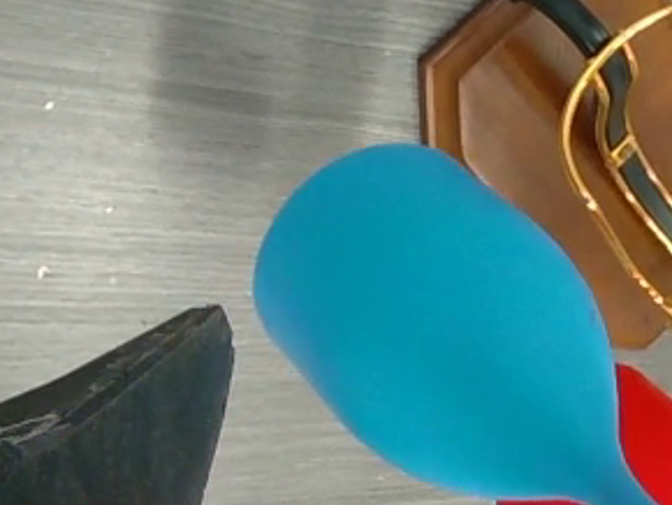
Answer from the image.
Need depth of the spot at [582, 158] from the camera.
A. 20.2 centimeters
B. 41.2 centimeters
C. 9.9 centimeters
B.
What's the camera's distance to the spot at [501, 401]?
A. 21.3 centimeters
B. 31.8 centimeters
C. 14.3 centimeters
A.
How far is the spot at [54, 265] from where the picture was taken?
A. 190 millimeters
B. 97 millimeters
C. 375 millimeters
C.
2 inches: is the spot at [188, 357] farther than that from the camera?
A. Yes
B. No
A.
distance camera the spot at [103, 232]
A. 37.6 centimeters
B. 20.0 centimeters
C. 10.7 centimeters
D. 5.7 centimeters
A.
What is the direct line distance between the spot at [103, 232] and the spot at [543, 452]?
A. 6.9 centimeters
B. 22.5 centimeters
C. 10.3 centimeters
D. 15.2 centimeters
B.
